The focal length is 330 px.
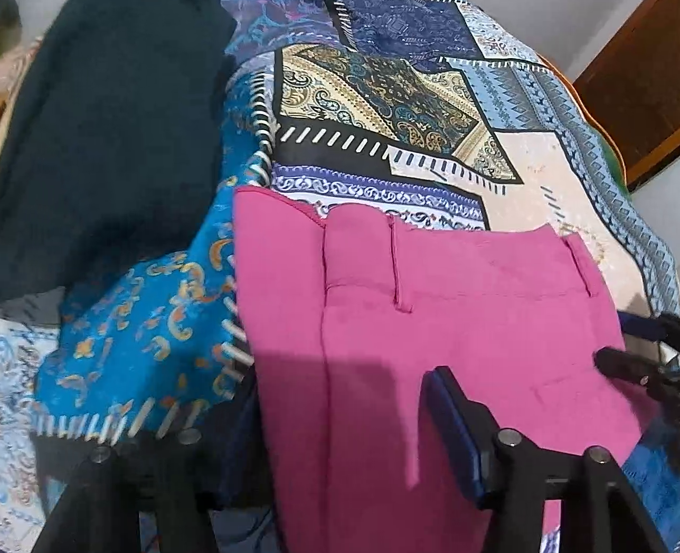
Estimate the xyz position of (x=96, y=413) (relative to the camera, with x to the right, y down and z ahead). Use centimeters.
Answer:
(-11.3, 6.1, 10.9)

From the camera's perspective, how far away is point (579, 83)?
1.42m

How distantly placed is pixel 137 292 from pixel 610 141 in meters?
0.56

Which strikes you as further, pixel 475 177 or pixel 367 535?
pixel 475 177

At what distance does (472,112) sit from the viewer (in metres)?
0.32

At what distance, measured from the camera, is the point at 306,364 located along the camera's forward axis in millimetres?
108

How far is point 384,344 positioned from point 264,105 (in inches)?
6.22

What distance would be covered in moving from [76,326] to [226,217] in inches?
6.40

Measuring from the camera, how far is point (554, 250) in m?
0.19

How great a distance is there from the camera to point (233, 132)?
19.5 centimetres

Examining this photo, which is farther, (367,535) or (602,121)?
(602,121)

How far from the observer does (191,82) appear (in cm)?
15.3

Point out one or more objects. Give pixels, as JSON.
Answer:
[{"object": "brown wooden door", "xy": [665, 89]}]

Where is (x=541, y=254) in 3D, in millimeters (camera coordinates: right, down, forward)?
(134, -16, 186)

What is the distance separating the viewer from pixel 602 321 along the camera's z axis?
16.6 cm

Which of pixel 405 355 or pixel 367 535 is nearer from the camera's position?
pixel 367 535

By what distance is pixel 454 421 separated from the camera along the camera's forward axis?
0.08 m

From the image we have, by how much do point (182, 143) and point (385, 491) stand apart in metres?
0.18
